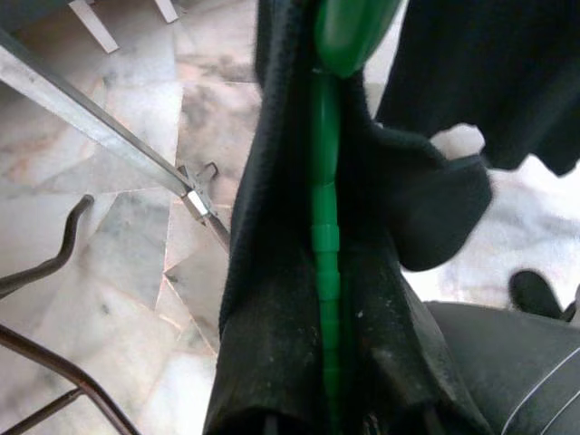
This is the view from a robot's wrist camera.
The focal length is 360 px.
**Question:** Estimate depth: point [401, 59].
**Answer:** About 54.0 cm.

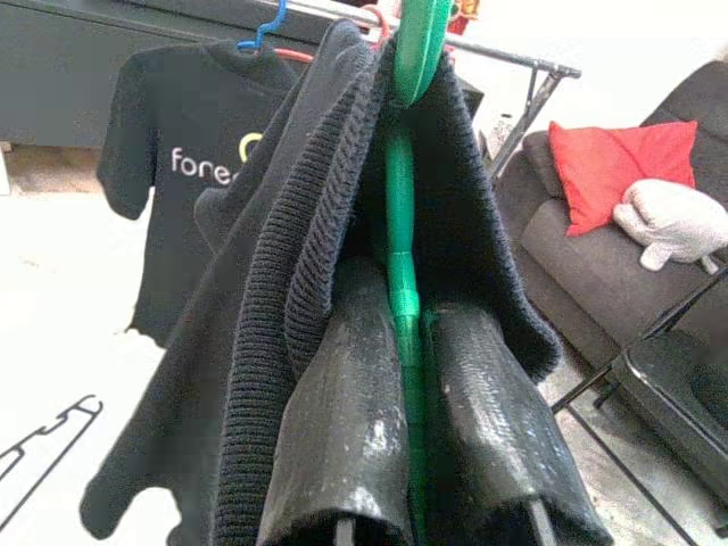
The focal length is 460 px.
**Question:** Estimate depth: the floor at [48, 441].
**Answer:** About 81.4 cm.

